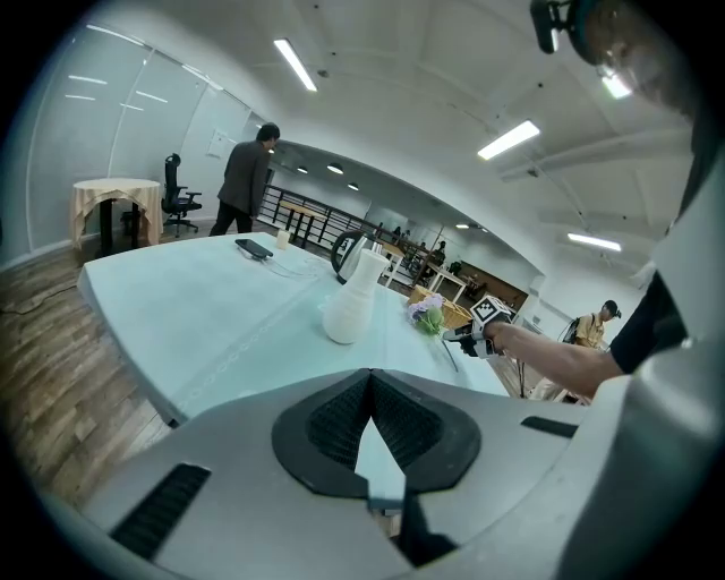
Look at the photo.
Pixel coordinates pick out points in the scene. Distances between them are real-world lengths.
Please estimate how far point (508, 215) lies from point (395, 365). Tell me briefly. Between point (508, 215) and point (395, 365), the distance is 453.7 cm.
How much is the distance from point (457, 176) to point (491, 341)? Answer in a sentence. The actual distance between point (457, 176) and point (491, 341) is close to 384.8 cm.
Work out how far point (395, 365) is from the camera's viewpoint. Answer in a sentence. Relative to the camera, point (395, 365) sits at a depth of 36.4 cm.
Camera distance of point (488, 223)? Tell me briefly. The z-distance from the camera to point (488, 223) is 321.8 cm.
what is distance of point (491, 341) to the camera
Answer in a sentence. In this image, the depth of point (491, 341) is roughly 37.6 cm.
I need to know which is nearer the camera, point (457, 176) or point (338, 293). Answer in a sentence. Looking at point (457, 176) and point (338, 293), what sits nearer the lens is point (338, 293).
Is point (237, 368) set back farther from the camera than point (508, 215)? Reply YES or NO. NO
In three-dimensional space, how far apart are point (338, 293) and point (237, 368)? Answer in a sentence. The actual distance between point (338, 293) and point (237, 368) is close to 21.6 cm.
